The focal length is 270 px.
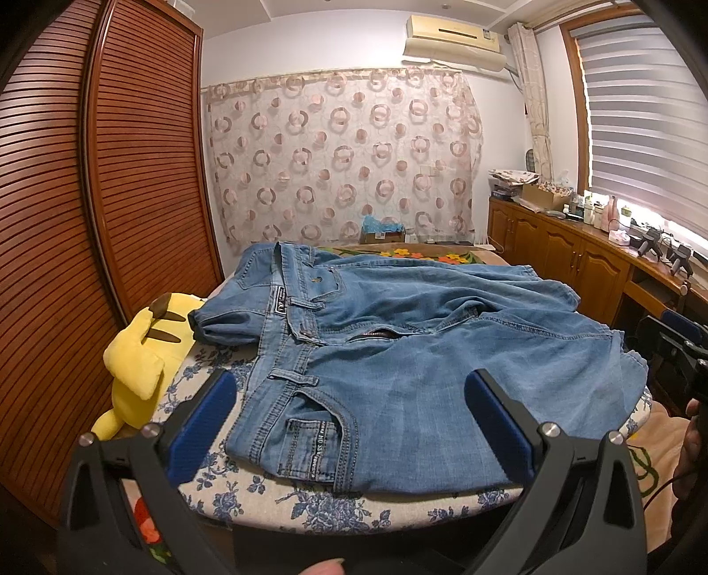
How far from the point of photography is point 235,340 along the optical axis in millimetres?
324

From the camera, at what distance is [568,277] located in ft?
4.182

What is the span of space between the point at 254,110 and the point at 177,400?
223.4cm

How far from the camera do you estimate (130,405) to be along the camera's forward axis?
37.5 cm

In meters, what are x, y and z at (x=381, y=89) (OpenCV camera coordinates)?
(0.235, -1.626, 1.704)

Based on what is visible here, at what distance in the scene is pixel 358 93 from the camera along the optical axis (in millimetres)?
1724

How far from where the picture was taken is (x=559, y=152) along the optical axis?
1492 mm

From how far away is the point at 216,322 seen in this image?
0.334 meters

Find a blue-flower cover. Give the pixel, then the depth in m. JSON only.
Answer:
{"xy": [283, 496], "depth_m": 0.178}

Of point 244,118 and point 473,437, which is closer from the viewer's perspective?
point 473,437

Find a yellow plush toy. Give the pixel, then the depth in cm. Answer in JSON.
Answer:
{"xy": [137, 354], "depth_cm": 42.1}

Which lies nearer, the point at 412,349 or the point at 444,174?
the point at 412,349

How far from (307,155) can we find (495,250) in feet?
5.910

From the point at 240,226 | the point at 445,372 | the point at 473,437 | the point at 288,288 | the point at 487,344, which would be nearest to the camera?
the point at 473,437

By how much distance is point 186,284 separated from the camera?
0.995 metres

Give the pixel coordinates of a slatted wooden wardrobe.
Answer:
(89, 199)

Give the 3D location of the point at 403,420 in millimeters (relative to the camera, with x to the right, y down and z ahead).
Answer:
(48, 118, 232)

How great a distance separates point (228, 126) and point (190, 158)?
109.1 centimetres

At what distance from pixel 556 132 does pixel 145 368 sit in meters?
2.740

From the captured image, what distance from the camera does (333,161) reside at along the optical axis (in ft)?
6.461
